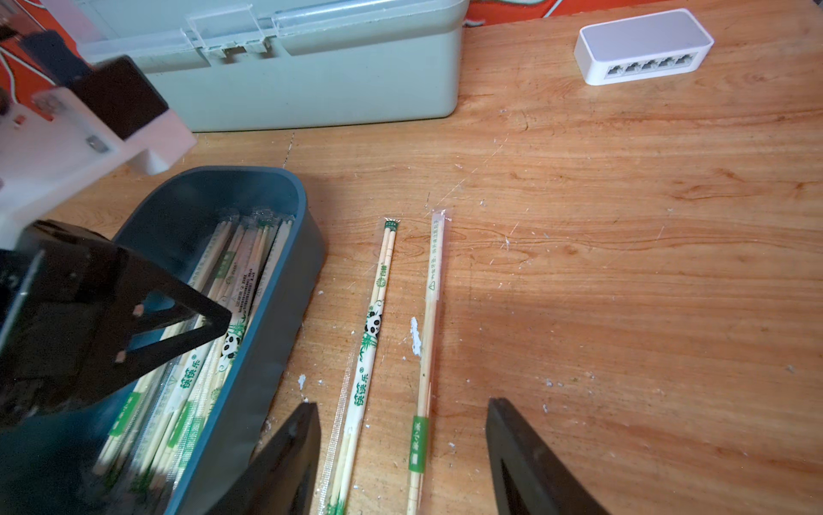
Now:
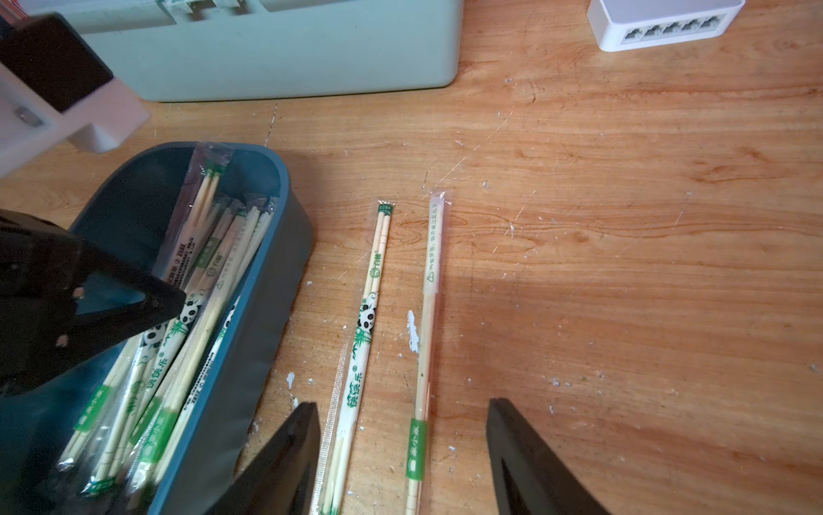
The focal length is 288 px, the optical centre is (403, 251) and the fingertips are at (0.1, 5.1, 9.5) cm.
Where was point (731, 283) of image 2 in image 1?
[711, 291]
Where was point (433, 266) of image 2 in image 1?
[434, 276]
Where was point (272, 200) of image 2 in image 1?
[289, 217]
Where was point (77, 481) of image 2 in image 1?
[110, 483]
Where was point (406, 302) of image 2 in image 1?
[409, 310]
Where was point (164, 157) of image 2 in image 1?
[195, 179]
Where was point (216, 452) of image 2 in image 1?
[232, 447]
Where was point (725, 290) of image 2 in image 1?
[705, 297]
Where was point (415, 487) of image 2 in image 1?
[417, 480]
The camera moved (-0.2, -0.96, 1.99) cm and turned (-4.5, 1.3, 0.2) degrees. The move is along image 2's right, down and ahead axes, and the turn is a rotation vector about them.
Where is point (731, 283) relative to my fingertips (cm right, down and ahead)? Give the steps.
Same point in image 1: (711, 291)
Lens distortion: small
With the camera's turn undone = (711, 291) rotated by (4.5, -1.3, -0.2) degrees = (695, 266)
Shift in x = 695 - 731 = -36 px
Pixels from centre = 695 - 403 = 292 px
Depth = (focal length * move right - pixels from centre * move ahead) / shift = (288 * (-0.2) - 292 * 1.99) / (-36) = (-57.6 - 581.08) / (-36) = -638.68 / (-36) = 17.7 cm
Right of the camera = (x - centre x) * depth / focal length = (731 - 403) * 17.7 / 288 = 20.2 cm
Down from the camera = (y - centre y) * depth / focal length = (283 - 251) * 17.7 / 288 = 2.0 cm
Offset = (right, down, depth) - fingertips = (20.2, 2.0, 17.7) - (0.1, 5.1, 9.5) = (20.1, -3.1, 8.2) cm
Would closing now pinch that exact spot? no
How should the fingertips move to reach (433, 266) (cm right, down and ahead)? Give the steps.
Same point in image 1: (434, 276)
Lens distortion: small
With the camera's turn undone = (434, 276) rotated by (4.5, -1.3, -0.2) degrees = (427, 253)
Shift in y = 253 - 266 = -13 px
Pixels from centre = 253 - 251 = 2 px
Depth = (focal length * move down - pixels from centre * move ahead) / shift = (288 * (-0.96) - 2 * 1.99) / (-13) = (-276.48 - 3.98) / (-13) = -280.46 / (-13) = 21.6 cm
Right of the camera = (x - centre x) * depth / focal length = (433 - 403) * 21.6 / 288 = 2.2 cm
Down from the camera = (y - centre y) * depth / focal length = (266 - 251) * 21.6 / 288 = 1.1 cm
Offset = (right, down, depth) - fingertips = (2.2, 1.1, 21.6) - (0.1, 5.1, 9.5) = (2.1, -4.0, 12.1) cm
Would closing now pinch that exact spot? no
